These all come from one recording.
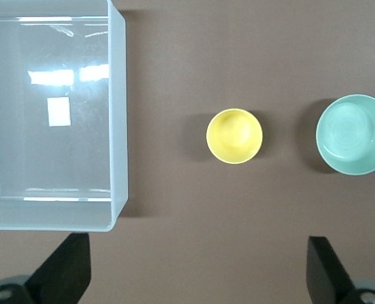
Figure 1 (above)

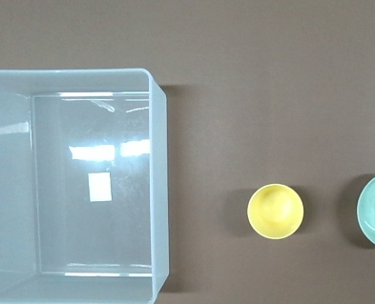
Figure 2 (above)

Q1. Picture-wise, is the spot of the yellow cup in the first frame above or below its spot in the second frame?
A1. above

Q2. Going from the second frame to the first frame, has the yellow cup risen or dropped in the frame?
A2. risen

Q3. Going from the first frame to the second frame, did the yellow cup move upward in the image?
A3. no

